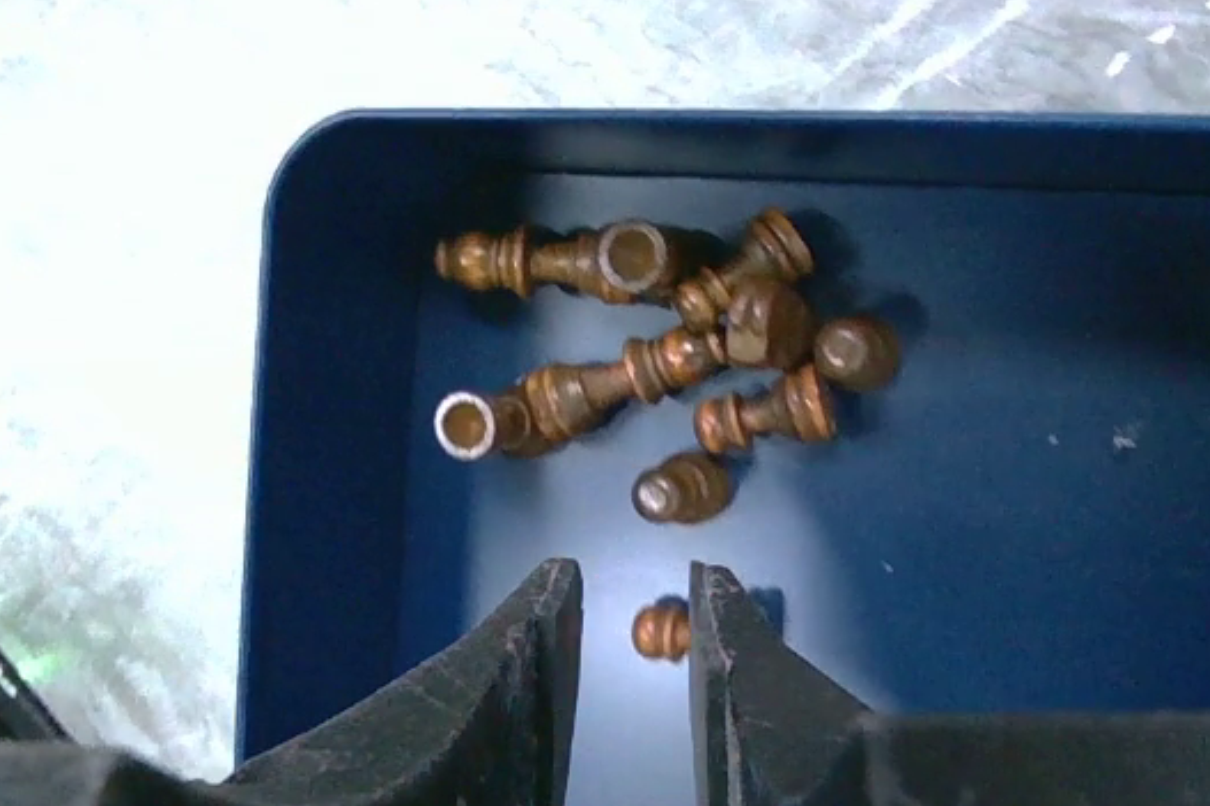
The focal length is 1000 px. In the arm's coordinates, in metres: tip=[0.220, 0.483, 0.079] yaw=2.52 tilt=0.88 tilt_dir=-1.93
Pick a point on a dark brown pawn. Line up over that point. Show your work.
Dark brown pawn: pixel (685, 490)
Going straight down, the gripper lands at: (741, 543)
Gap right in the image ~ -0.007 m
Gap up in the image ~ 0.012 m
Image right, in the arm's axes = (cos(yaw), sin(yaw)) = (cos(2.52), sin(2.52)) = (-0.813, 0.582)
Image up, in the arm's axes = (-sin(yaw), cos(yaw)) = (-0.582, -0.813)
Move = gap right * image right + gap up * image up = -0.007 * (-0.813, 0.582) + 0.012 * (-0.582, -0.813) = (-0.001, -0.014) m
New position = tip + move = (0.220, 0.483) + (-0.001, -0.014) = (0.219, 0.469) m
Length of the move = sqrt((-0.001)**2 + (-0.014)**2) = 0.014 m
Lined up already (within 0.02 m)? 0.014 < 0.02, so yes
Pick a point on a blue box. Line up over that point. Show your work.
Blue box: pixel (1096, 520)
Going straight down, the gripper lands at: (741, 543)
Gap right in the image ~ 0.071 m
Gap up in the image ~ 0.006 m
Image right, in the arm's axes = (cos(yaw), sin(yaw)) = (cos(2.52), sin(2.52)) = (-0.813, 0.582)
Image up, in the arm's axes = (-sin(yaw), cos(yaw)) = (-0.582, -0.813)
Move = gap right * image right + gap up * image up = 0.071 * (-0.813, 0.582) + 0.006 * (-0.582, -0.813) = (-0.061, 0.036) m
New position = tip + move = (0.220, 0.483) + (-0.061, 0.036) = (0.159, 0.519) m
Length of the move = sqrt((-0.061)**2 + 0.036**2) = 0.071 m
Lined up already (within 0.02 m)? 0.071 >= 0.02, so no
